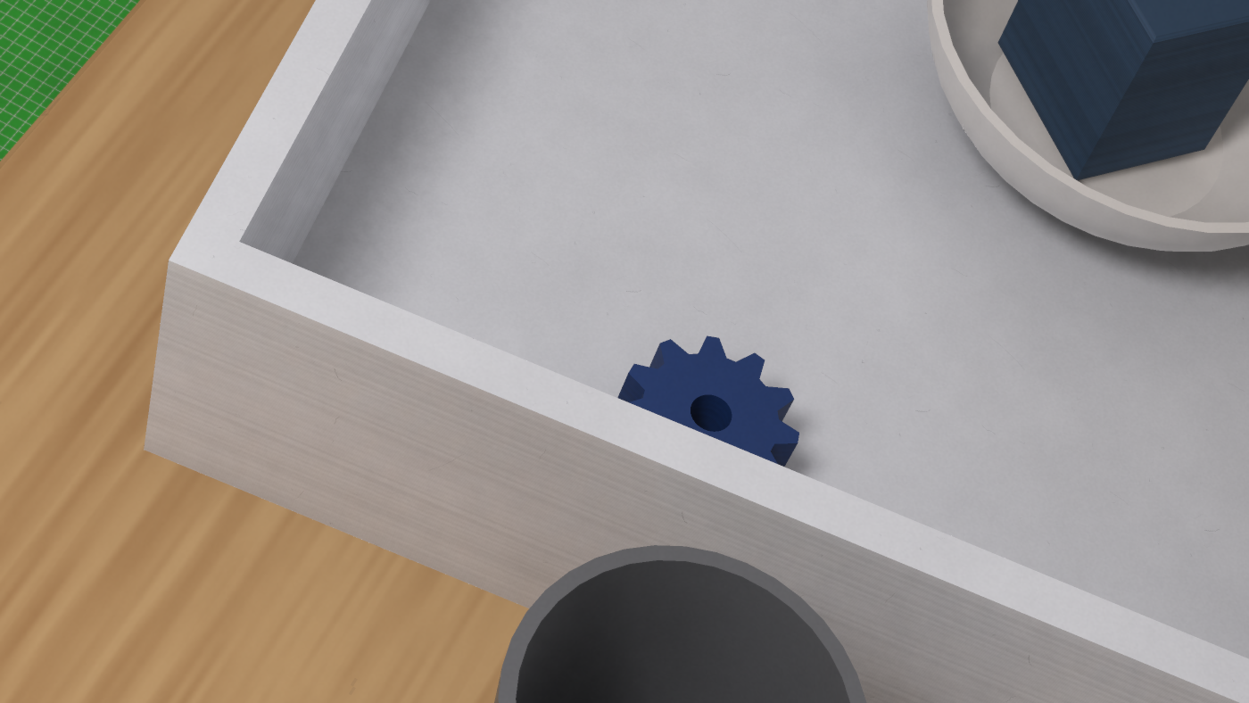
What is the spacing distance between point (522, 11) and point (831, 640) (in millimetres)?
255

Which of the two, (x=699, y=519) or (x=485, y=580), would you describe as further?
(x=485, y=580)

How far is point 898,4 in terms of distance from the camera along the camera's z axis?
2.199 ft

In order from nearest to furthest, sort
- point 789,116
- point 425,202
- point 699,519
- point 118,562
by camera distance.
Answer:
point 699,519 < point 118,562 < point 425,202 < point 789,116

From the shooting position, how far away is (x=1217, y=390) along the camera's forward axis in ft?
2.046

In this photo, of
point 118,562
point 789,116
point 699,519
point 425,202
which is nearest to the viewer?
point 699,519

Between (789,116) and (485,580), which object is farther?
(789,116)

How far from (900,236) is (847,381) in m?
0.049

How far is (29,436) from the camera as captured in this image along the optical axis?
0.544m

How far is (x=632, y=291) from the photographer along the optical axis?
23.57 inches

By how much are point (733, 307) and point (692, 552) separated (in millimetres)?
172

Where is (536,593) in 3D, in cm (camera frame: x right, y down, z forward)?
(-1.9, 5.3, 54.3)

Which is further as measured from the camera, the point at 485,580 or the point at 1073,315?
the point at 1073,315

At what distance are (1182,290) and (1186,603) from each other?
93 millimetres

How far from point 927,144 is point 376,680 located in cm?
21.5

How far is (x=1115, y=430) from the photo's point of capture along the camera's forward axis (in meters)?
0.609

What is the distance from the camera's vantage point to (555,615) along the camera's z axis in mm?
431

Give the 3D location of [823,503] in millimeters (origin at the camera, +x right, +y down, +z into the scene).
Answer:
(40, 30, 492)

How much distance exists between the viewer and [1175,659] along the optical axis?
1.610 feet

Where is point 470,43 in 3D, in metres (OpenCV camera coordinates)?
(-0.039, -0.079, 0.629)

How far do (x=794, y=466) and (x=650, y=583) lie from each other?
146 millimetres

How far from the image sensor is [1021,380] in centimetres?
61.1

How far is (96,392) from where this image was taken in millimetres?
554
